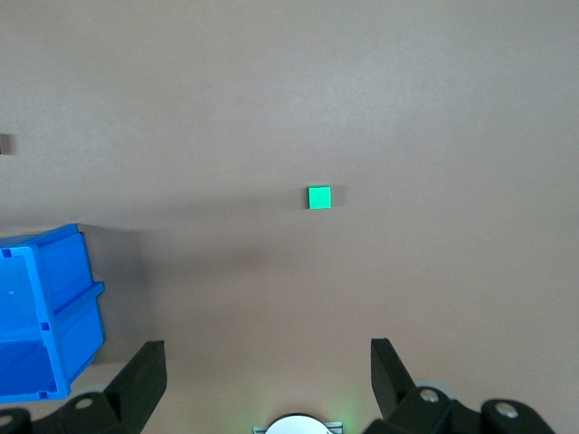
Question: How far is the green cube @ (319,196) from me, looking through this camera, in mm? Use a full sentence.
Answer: Looking through the camera, the green cube @ (319,196) is about 587 mm away.

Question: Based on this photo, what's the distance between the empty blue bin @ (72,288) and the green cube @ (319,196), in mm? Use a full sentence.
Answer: The segment joining the empty blue bin @ (72,288) and the green cube @ (319,196) has a length of 446 mm.

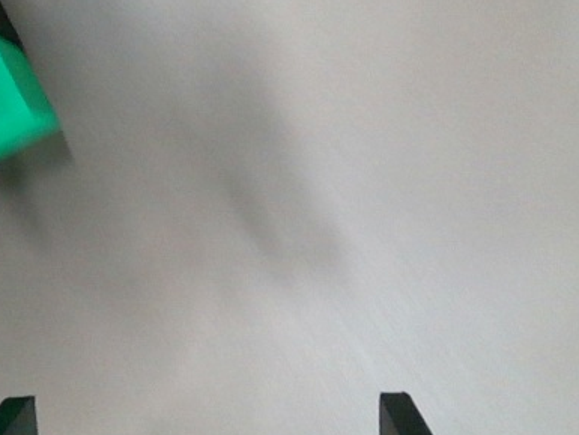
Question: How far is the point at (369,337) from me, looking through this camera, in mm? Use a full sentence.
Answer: Looking through the camera, the point at (369,337) is about 252 mm away.

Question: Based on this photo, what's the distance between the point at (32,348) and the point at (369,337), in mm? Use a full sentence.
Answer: The segment joining the point at (32,348) and the point at (369,337) has a length of 143 mm.

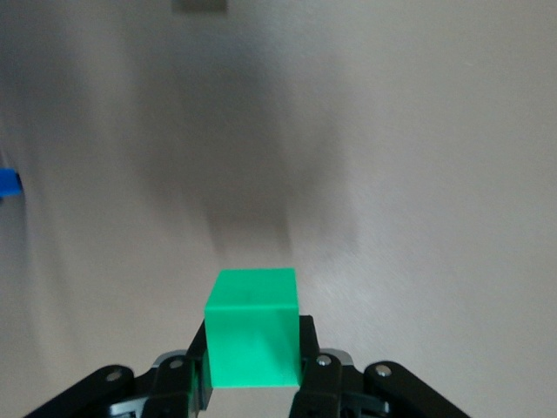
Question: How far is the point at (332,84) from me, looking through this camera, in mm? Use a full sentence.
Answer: Looking through the camera, the point at (332,84) is about 206 mm away.

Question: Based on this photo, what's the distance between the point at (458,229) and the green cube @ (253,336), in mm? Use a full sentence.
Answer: The segment joining the point at (458,229) and the green cube @ (253,336) has a length of 155 mm.

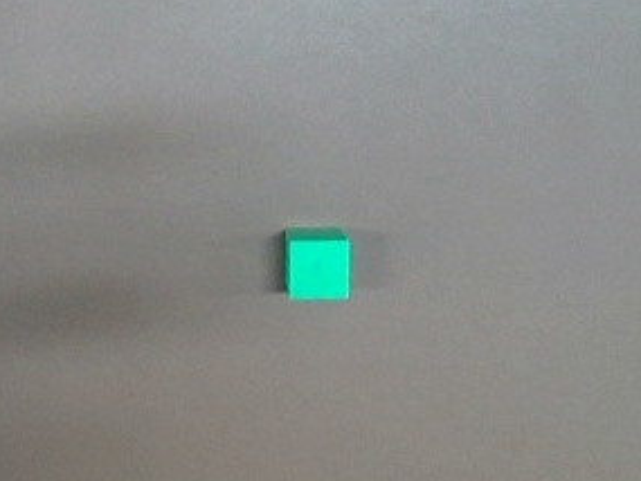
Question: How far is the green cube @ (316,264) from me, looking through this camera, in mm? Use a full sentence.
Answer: Looking through the camera, the green cube @ (316,264) is about 516 mm away.

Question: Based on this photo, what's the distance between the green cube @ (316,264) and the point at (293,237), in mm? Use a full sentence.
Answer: The segment joining the green cube @ (316,264) and the point at (293,237) has a length of 22 mm.

